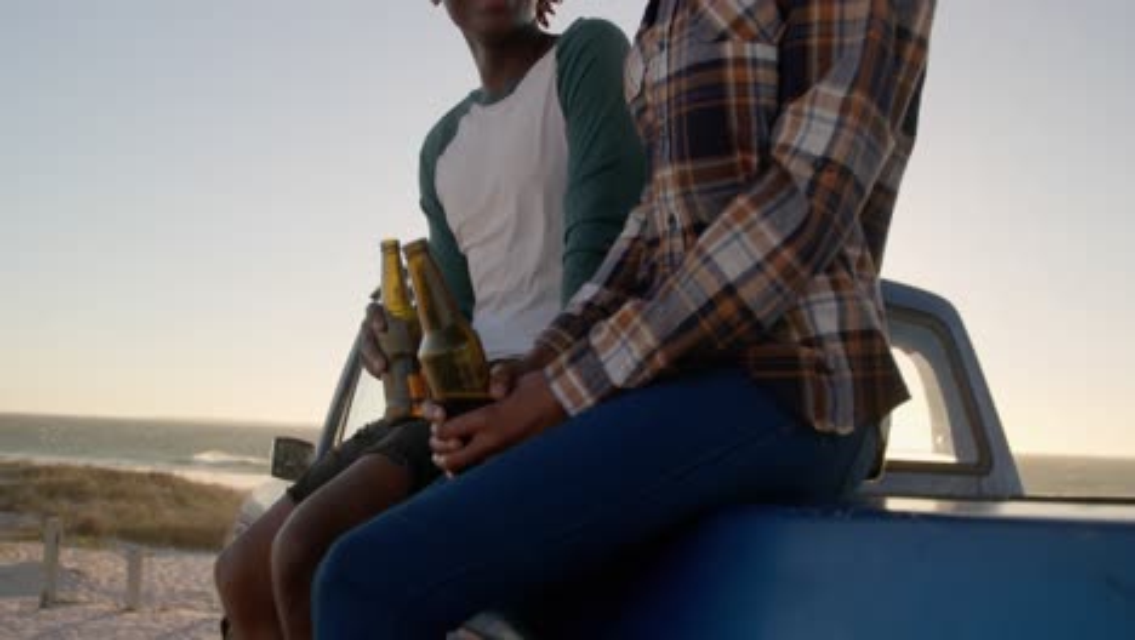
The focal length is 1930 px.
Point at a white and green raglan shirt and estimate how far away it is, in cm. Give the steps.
Position in the image: (532, 187)
Opposite edges: (486, 352), (597, 20)
Size in pixels = sqrt((597 - 486)**2 + (352 - 20)**2) = 350 px
Actual size ~ 41.6 cm
Depth = focal length * actual size / size in pixels = 1930 * 41.6 / 350 = 229.4 cm
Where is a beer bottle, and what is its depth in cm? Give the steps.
Position in the image: (398, 340)
Opposite edges: (391, 241), (406, 415)
Size in pixels = sqrt((406 - 391)**2 + (415 - 241)**2) = 175 px
Actual size ~ 20.5 cm
Depth = focal length * actual size / size in pixels = 1930 * 20.5 / 175 = 226.1 cm
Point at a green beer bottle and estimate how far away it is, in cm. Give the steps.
Position in the image: (447, 338)
Opposite edges: (415, 241), (469, 408)
Size in pixels = sqrt((469 - 415)**2 + (408 - 241)**2) = 176 px
Actual size ~ 17.8 cm
Depth = focal length * actual size / size in pixels = 1930 * 17.8 / 176 = 195.2 cm
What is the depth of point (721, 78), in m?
1.734
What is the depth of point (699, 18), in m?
1.762
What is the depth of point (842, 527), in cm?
141.4
